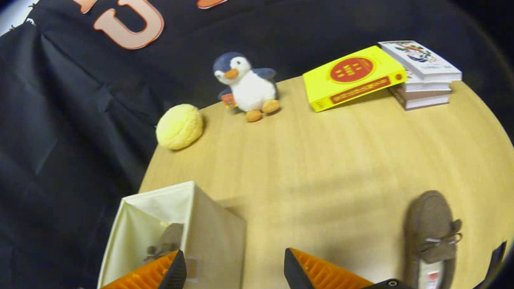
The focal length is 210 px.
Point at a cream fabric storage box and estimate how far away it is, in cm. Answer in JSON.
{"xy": [205, 250], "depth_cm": 24.0}
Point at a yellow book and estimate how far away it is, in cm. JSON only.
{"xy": [353, 77], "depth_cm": 37.3}
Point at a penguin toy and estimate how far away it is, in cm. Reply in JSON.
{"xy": [246, 86], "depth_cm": 49.8}
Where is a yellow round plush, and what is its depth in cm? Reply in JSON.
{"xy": [178, 126], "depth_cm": 57.4}
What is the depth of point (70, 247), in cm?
63.1
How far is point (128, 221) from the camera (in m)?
0.347
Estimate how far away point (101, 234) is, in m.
0.789
